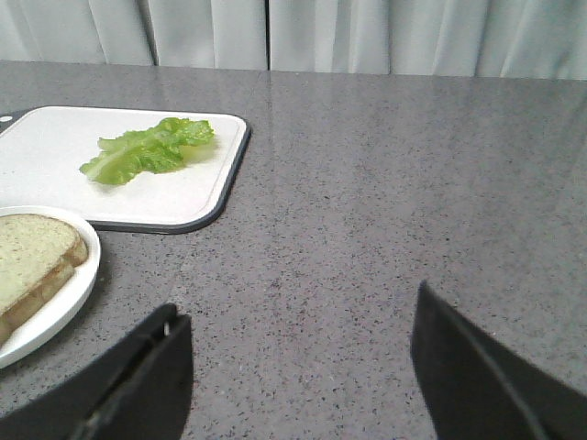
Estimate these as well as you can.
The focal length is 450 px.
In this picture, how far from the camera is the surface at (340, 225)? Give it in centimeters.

44.1cm

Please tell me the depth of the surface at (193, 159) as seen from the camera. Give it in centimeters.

52.8cm

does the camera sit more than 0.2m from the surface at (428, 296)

No

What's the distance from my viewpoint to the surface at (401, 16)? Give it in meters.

0.712m

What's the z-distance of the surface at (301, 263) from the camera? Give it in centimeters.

39.8cm

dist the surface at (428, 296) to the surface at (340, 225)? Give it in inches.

12.9in

